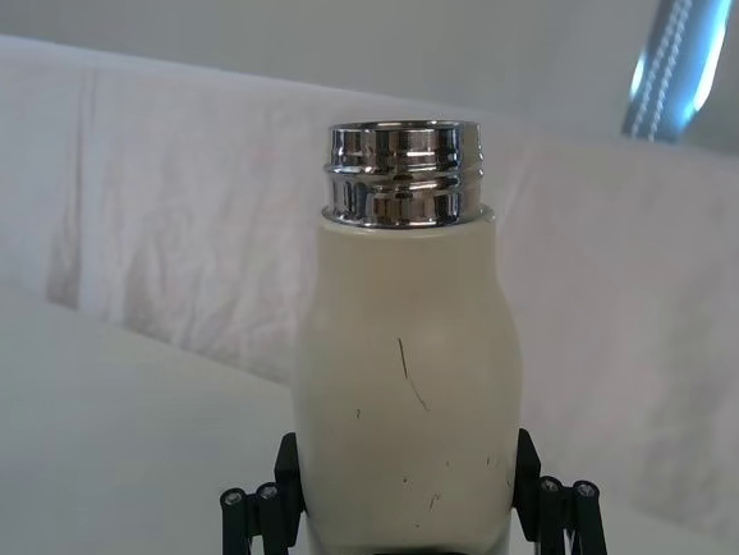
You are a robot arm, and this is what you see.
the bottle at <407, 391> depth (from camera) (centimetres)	12.5
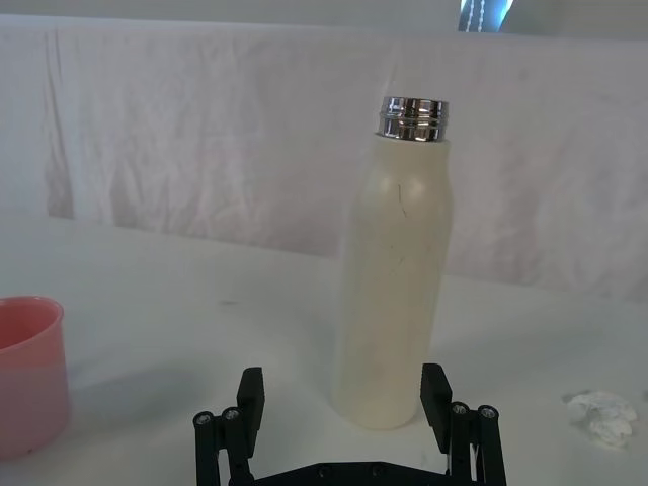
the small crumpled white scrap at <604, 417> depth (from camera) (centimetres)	30.8
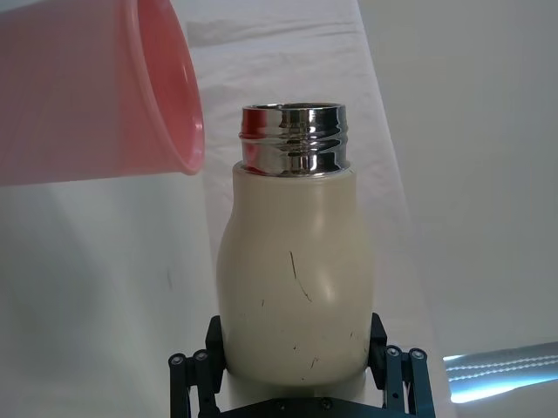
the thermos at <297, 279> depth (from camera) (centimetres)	12.5
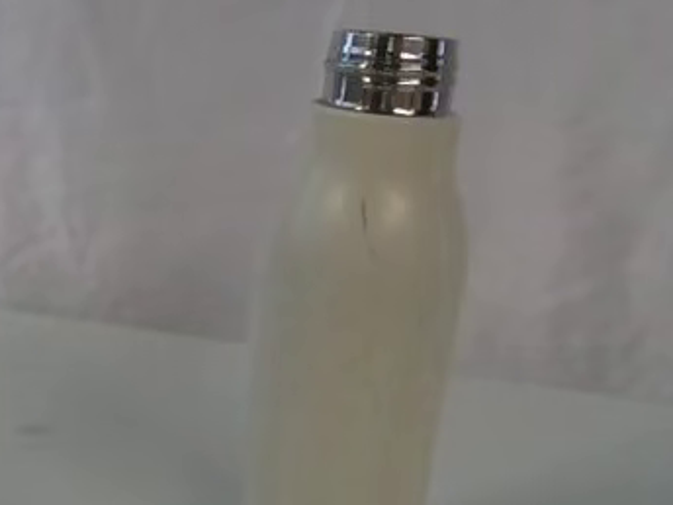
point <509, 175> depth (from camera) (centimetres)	57.9
